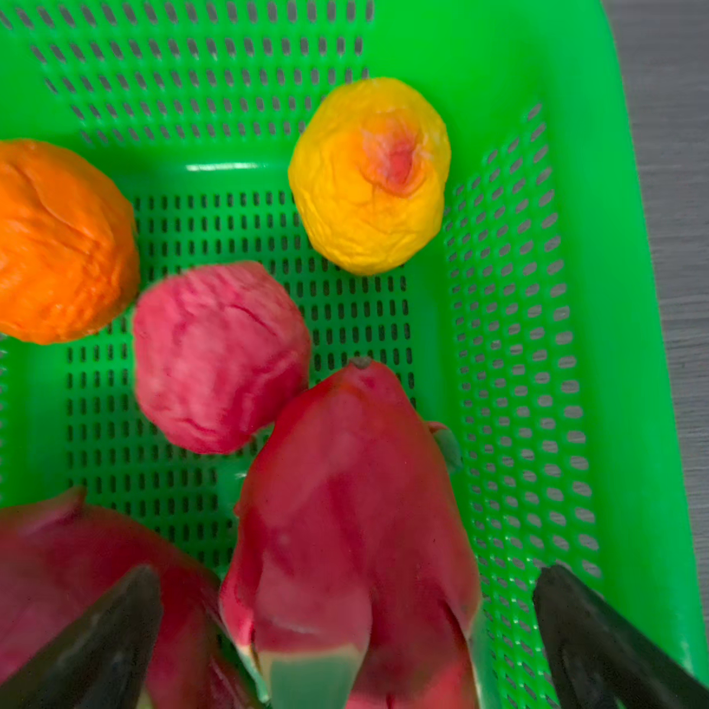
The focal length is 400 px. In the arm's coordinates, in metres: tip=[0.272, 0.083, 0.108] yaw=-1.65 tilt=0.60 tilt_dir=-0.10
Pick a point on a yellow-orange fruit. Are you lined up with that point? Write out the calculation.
Yellow-orange fruit: pixel (23, 249)
Going straight down, the gripper lands at: (359, 573)
Error right in the picture ≈ -0.114 m
Error up in the picture ≈ 0.087 m
Picture right, in the arm's axes = (cos(yaw), sin(yaw)) = (cos(-1.65), sin(-1.65)) = (-0.079, -0.997)
Picture up, in the arm's axes = (-sin(yaw), cos(yaw)) = (0.997, -0.079)
Move = error right · picture right + error up · picture up = -0.114 · (-0.079, -0.997) + 0.087 · (0.997, -0.079) = (0.096, 0.107) m
Target = tip + move = (0.272, 0.083) + (0.096, 0.107) = (0.368, 0.190) m
Length of the move = √(0.096² + 0.107²) = 0.144 m
Lined up (within 0.02 m)? 0.144 ≥ 0.02, so no
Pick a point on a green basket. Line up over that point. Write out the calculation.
Green basket: pixel (181, 92)
Going straight down, the gripper lands at: (359, 573)
Error right in the picture ≈ -0.077 m
Error up in the picture ≈ 0.163 m
Picture right, in the arm's axes = (cos(yaw), sin(yaw)) = (cos(-1.65), sin(-1.65)) = (-0.079, -0.997)
Picture up, in the arm's axes = (-sin(yaw), cos(yaw)) = (0.997, -0.079)
Move = error right · picture right + error up · picture up = -0.077 · (-0.079, -0.997) + 0.163 · (0.997, -0.079) = (0.169, 0.064) m
Target = tip + move = (0.272, 0.083) + (0.169, 0.064) = (0.441, 0.147) m
Length of the move = √(0.169² + 0.064²) = 0.181 m
Lined up before moving (within 0.02 m)? 0.181 ≥ 0.02, so no
